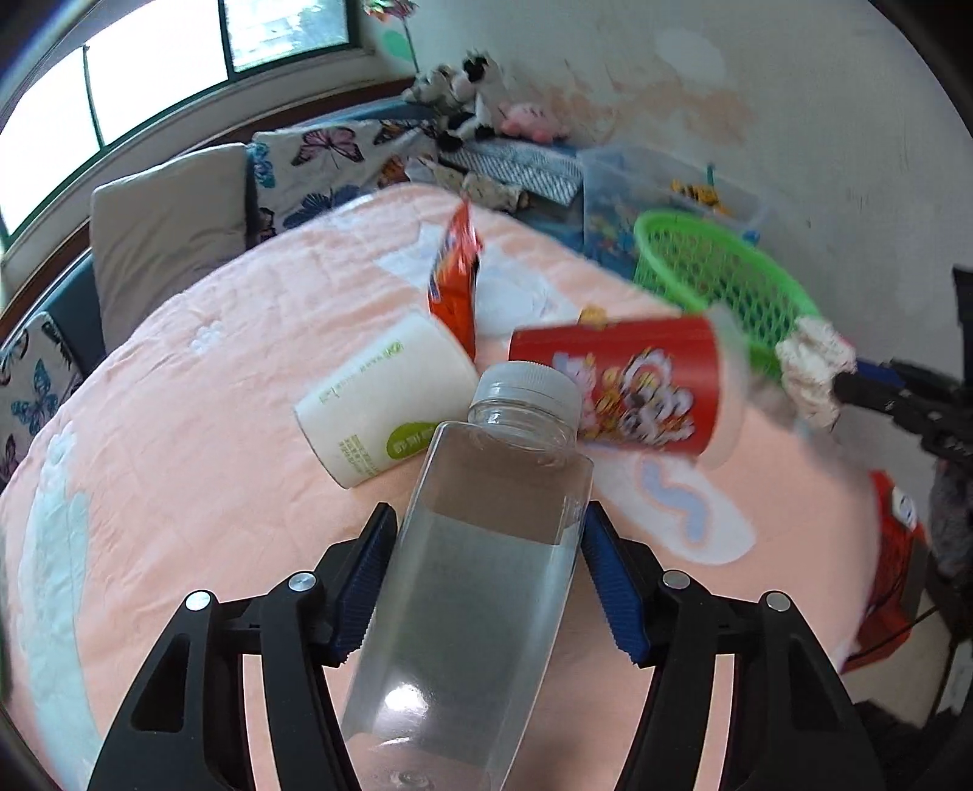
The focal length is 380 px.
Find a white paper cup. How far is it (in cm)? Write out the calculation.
Pixel: (380, 407)
Opposite edges: (317, 456), (462, 347)
Size in the image = √((462 - 317)² + (456 - 347)²) = 181 px
Physical size ≈ 8.3 cm
Depth = focal length × physical size / size in the image = 380 × 8.3 / 181 = 17.4 cm
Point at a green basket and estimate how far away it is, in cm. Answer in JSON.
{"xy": [691, 262], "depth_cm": 41.7}
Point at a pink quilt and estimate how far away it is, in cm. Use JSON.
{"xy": [177, 476], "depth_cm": 19.6}
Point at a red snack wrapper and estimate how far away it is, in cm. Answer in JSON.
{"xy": [457, 259], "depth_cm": 15.7}
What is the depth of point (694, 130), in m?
0.652
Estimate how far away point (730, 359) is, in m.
0.144
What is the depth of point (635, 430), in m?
0.169
